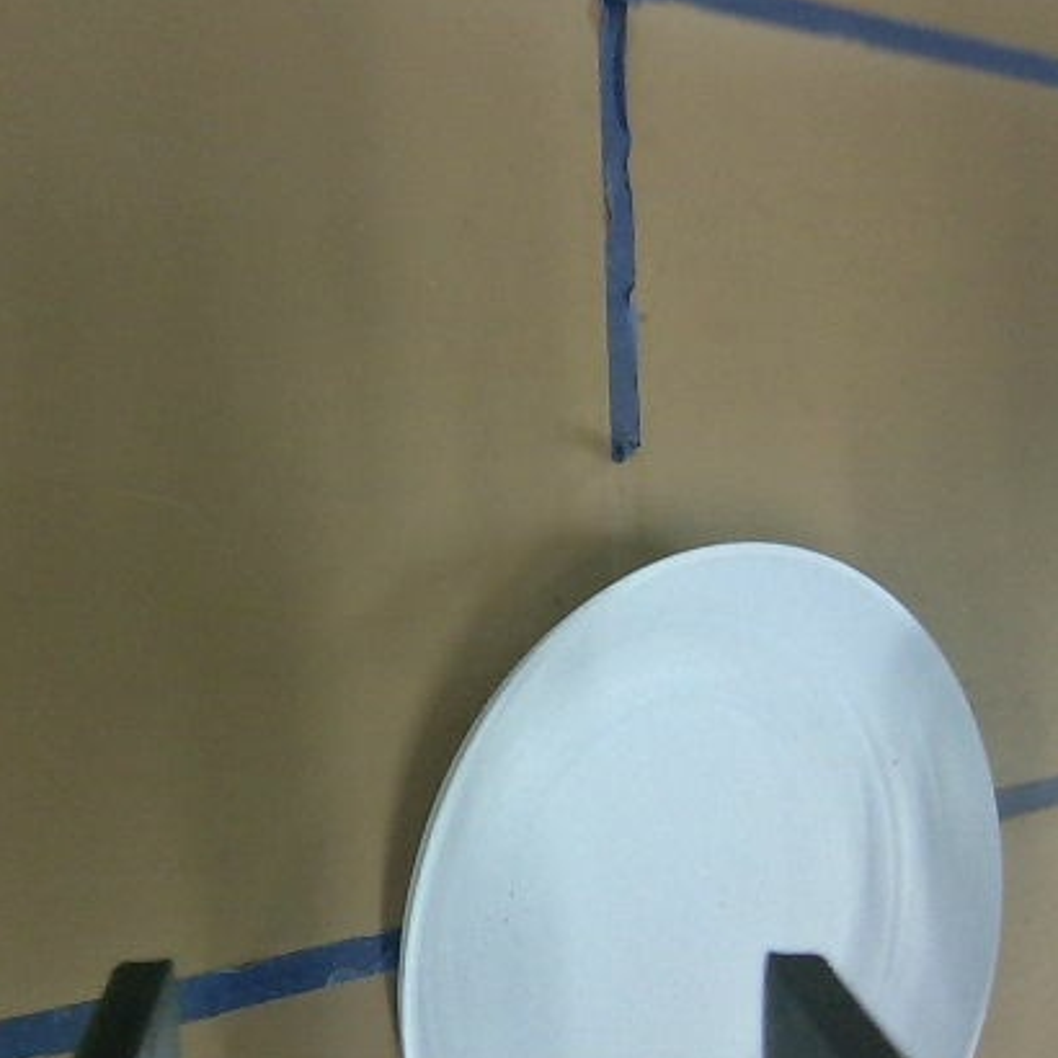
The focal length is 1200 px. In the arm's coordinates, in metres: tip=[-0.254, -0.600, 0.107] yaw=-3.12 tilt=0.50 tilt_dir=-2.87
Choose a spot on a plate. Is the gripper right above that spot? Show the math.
Plate: pixel (728, 770)
Where the gripper would land: (189, 847)
Offset right in the picture: about 0.154 m
Offset up in the picture: about 0.003 m
Picture right, in the arm's axes = (cos(yaw), sin(yaw)) = (cos(-3.12), sin(-3.12)) = (-1.000, -0.022)
Picture up, in the arm's axes = (-sin(yaw), cos(yaw)) = (0.022, -1.000)
Move = offset right * picture right + offset up * picture up = 0.154 * (-1.000, -0.022) + 0.003 * (0.022, -1.000) = (-0.154, -0.006) m
Goal = tip + move = (-0.254, -0.600) + (-0.154, -0.006) = (-0.408, -0.606) m
Length of the move = sqrt((-0.154)^2 + (-0.006)^2) = 0.154 m
Lined up (within 0.02 m)? 0.154 >= 0.02, so no
